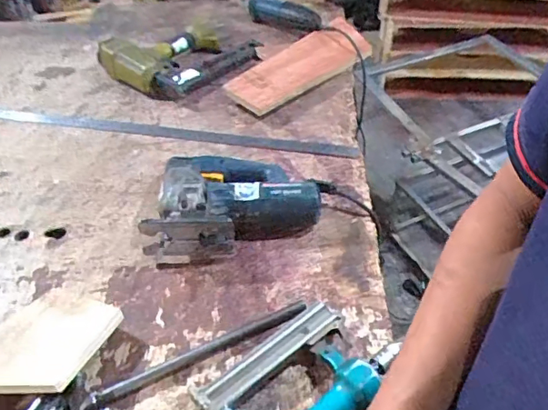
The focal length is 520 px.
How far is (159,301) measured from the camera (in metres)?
0.72

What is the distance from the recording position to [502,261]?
39.6 cm

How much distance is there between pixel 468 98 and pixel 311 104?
1.35 meters

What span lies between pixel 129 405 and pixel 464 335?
0.42 meters

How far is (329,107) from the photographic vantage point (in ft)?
3.32

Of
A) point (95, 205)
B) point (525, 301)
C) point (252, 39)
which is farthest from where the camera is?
point (252, 39)

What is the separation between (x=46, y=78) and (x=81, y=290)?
63.1 cm

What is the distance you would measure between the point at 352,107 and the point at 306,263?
1.259ft

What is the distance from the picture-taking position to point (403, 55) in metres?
2.01

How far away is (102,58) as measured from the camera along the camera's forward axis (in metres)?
1.13

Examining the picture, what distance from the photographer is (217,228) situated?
0.73 m

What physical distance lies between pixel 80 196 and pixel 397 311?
1000 mm

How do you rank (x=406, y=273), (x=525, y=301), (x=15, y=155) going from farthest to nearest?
(x=406, y=273)
(x=15, y=155)
(x=525, y=301)

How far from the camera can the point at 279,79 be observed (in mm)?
1024

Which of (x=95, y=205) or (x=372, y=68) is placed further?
(x=372, y=68)

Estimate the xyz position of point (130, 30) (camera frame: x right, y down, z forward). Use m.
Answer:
(-0.364, -0.442, 1.318)

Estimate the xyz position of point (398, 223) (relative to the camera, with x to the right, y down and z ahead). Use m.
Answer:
(0.430, 0.063, 1.781)

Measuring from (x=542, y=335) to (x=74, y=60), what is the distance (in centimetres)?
120.1

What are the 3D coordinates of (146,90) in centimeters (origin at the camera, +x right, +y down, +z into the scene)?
(-26.6, -23.9, 108.6)

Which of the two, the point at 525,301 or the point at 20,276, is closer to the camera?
the point at 525,301

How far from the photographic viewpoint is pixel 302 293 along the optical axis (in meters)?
0.72

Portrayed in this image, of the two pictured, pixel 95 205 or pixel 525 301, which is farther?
pixel 95 205

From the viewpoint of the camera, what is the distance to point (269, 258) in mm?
768
